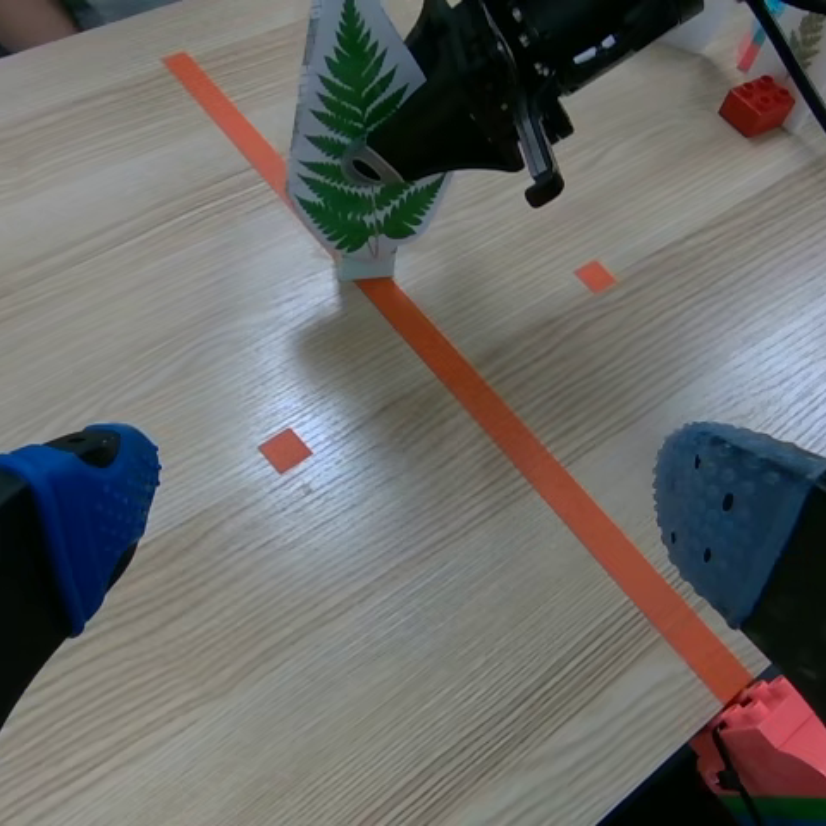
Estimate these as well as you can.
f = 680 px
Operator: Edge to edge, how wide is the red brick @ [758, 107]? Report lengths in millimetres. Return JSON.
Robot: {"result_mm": 44}
